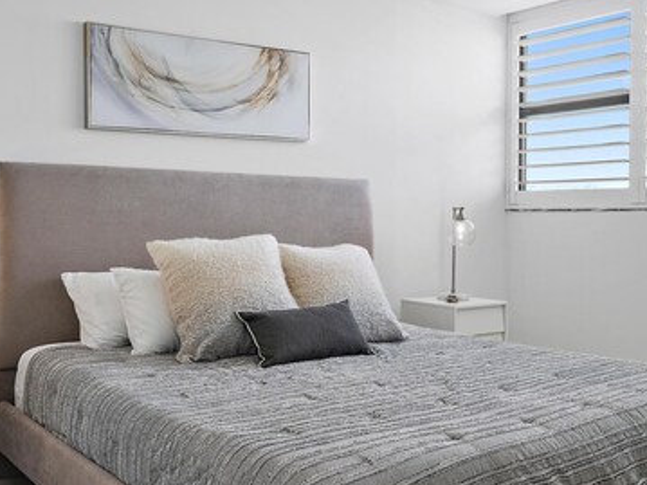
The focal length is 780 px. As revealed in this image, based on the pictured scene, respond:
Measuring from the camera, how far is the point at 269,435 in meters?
1.89

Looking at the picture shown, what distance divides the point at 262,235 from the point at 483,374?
4.36 ft

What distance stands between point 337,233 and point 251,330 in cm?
135

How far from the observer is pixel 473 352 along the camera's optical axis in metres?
3.11

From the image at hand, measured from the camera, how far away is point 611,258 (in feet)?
14.9

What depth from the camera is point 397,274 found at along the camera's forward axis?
464 cm

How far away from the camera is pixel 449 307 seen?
4216 millimetres

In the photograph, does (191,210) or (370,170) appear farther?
(370,170)

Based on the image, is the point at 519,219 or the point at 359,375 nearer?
the point at 359,375

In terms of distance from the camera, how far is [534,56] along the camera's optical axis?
500 cm

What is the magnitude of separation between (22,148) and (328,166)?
166cm

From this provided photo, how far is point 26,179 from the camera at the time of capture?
320cm

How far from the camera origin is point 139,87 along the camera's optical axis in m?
3.56

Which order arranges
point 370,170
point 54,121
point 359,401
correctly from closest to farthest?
point 359,401 < point 54,121 < point 370,170

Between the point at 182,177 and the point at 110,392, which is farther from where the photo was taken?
the point at 182,177

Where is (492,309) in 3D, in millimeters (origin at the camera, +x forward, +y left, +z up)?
(4365, -935, -369)

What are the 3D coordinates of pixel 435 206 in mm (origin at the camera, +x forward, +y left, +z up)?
(4828, -684, 222)

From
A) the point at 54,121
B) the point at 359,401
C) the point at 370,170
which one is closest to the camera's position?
the point at 359,401

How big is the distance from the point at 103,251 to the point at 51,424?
2.99 feet

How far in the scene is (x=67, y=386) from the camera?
2.65 metres

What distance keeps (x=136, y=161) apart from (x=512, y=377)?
1971 millimetres

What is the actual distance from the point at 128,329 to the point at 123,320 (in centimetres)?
9

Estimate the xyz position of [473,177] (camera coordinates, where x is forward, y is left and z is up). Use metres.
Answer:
(5.00, -0.95, 0.41)
